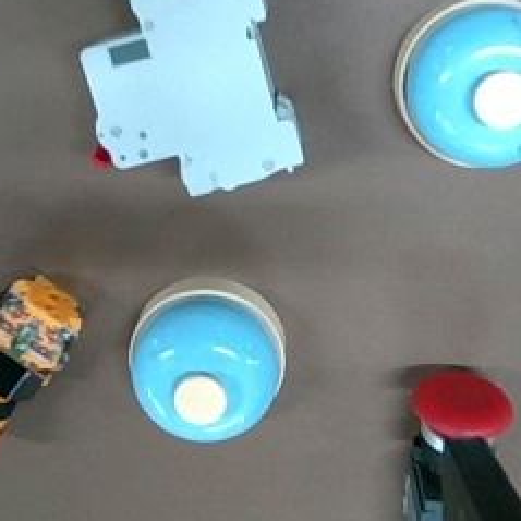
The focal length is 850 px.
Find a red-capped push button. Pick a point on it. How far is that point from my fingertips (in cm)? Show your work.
Where the fingertips would meet: at (193, 454), depth ≈ 16.4 cm
Red-capped push button: at (458, 404), depth ≈ 32.6 cm
Forward = object depth - fingertip depth = 32.6 - 16.4 = 16.2 cm
Right of the fingertips ≈ 9.2 cm
Down from the fingertips ≈ 4.0 cm
Straight-line distance = √(forward² + right² + down²) = √(16.2² + 9.2² + 4.0²) = 19.1 cm
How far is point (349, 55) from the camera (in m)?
0.321
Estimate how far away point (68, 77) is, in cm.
32.7
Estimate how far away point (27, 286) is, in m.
0.333
